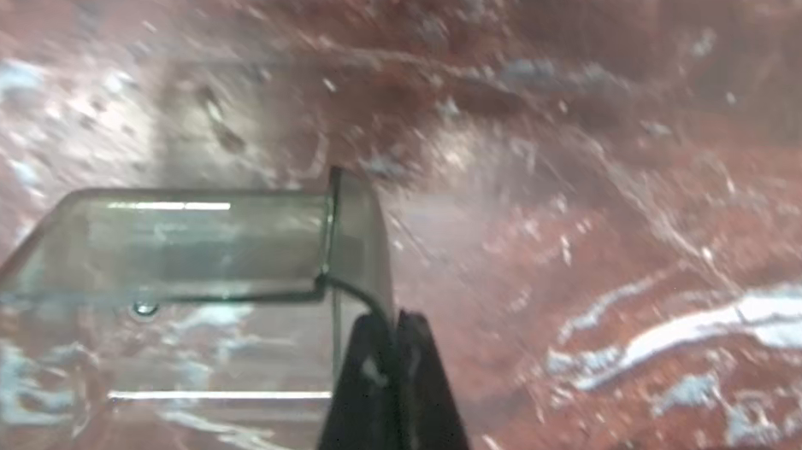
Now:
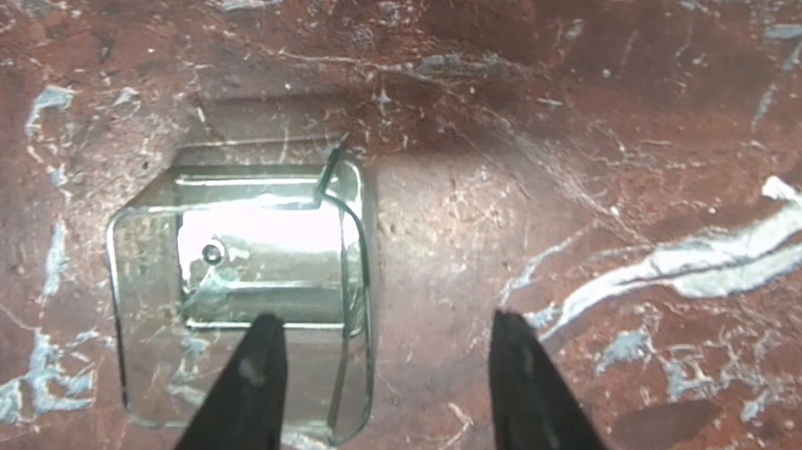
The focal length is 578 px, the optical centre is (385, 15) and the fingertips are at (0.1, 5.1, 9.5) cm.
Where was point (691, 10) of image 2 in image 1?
out of view
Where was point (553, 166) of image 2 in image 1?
[645, 200]
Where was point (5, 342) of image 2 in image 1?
out of view
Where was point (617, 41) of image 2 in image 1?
[752, 62]
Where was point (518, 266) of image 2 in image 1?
[584, 304]
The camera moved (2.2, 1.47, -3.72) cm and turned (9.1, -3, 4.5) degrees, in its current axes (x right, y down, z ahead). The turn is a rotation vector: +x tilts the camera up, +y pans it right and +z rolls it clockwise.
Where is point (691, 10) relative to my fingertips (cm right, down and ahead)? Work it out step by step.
In image 1: out of view, so can't triangulate
Estimated depth: about 14.6 cm
Right of the camera = (x - centre x) * depth / focal length = (691 - 385) * 14.6 / 578 = 7.7 cm
Down from the camera = (y - centre y) * depth / focal length = (10 - 15) * 14.6 / 578 = -0.1 cm
From the fingertips = (right, down, depth) - fingertips = (7.7, -0.1, 14.6) - (0.1, 5.1, 9.5) = (7.6, -5.2, 5.1) cm
Is that point where the fingertips would close? no
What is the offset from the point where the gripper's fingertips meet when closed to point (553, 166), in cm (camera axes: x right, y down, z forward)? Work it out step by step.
In image 1: (645, 200)
Lens distortion: small
Without the rotation = (645, 200) rotated by (-9.1, 3, -4.5) degrees = (720, 289)
Shift in x = 720 - 553 = 167 px
Pixels from centre = 720 - 385 = 335 px
Depth = (focal length * move right - pixels from centre * move ahead) / shift = (578 * 2.2 - 335 * (-3.72)) / 167 = (1271.6 - (-1246.2)) / 167 = 2517.8 / 167 = 15.1 cm
Right of the camera: about 4.4 cm
Down from the camera: about 3.7 cm
From the fingertips = (right, down, depth) - fingertips = (4.4, 3.7, 15.1) - (0.1, 5.1, 9.5) = (4.3, -1.4, 5.6) cm
Is that point where the fingertips would close? no
